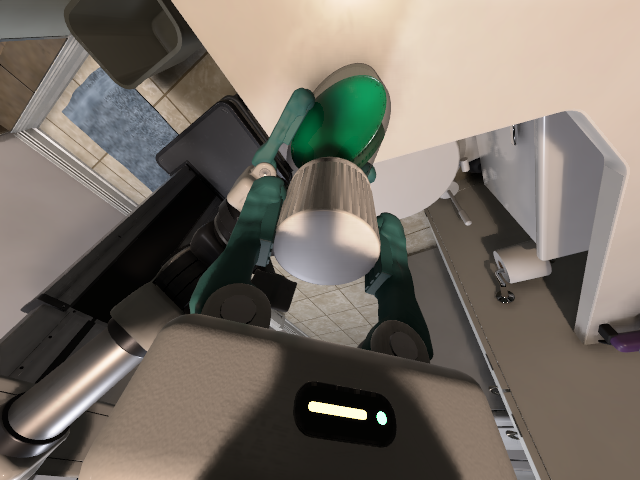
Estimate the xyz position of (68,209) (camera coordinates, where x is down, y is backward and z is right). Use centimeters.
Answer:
(-15.4, -118.5, -127.3)

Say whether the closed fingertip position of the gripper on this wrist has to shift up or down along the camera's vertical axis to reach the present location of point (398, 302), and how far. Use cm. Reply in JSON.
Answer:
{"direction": "down", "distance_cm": 3.6}

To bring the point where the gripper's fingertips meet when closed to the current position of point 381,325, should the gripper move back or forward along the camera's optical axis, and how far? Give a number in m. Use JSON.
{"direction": "back", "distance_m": 0.048}

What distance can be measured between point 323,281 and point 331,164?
5.6 centimetres

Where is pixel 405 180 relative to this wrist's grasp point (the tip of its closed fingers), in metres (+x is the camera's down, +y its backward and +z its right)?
(-0.184, -0.654, 0.279)

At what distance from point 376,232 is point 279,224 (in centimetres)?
3.8

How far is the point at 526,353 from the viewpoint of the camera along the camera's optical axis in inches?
24.92

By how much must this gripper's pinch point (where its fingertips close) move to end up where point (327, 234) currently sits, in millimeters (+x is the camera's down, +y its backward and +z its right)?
(11, 31, -1)

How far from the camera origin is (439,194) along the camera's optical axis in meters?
0.802

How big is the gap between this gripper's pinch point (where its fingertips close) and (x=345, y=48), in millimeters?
204

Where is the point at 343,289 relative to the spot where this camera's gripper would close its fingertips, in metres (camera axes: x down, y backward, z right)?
(0.419, -1.795, 0.189)

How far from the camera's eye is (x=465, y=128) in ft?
0.881

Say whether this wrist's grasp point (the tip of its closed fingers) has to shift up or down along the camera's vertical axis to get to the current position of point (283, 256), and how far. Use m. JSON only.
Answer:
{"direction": "down", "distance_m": 0.021}

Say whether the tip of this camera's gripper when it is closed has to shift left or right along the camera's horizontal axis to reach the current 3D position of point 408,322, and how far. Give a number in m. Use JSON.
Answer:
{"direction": "right", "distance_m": 0.027}

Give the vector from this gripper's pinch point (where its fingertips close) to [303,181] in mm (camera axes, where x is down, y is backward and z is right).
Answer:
(-12, 18, -11)

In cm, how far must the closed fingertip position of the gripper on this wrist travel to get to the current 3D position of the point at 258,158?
9.8

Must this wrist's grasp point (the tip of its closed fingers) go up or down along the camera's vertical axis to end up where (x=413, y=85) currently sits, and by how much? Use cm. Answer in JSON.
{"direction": "up", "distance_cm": 14.8}

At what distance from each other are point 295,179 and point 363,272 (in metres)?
0.055

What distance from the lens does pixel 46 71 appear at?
91.0cm

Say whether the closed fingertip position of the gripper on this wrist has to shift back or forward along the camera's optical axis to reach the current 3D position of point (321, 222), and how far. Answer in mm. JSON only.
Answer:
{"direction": "back", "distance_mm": 35}
